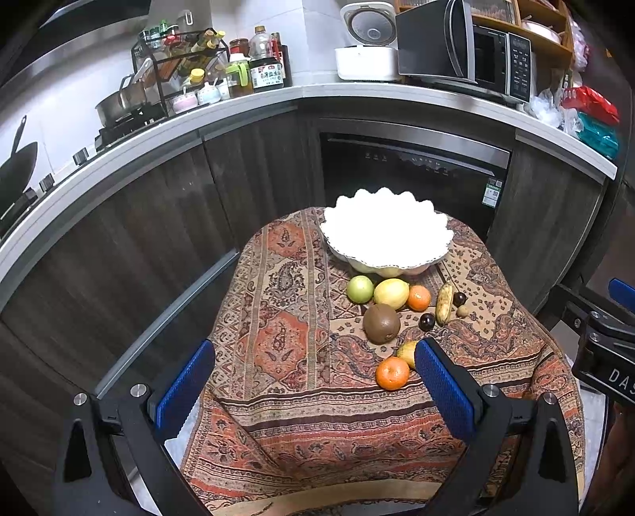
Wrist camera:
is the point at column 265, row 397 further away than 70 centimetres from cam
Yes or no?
No.
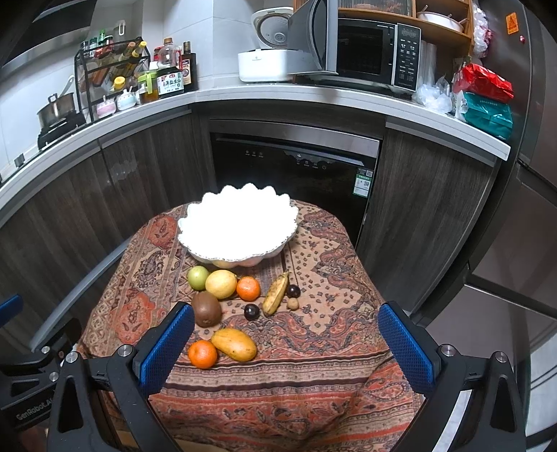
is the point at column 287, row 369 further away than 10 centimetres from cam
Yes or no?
Yes.
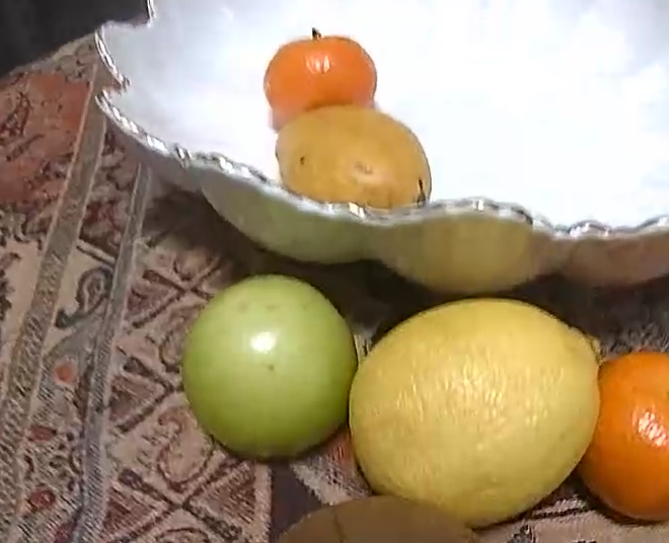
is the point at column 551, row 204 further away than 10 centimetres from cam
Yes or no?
Yes.
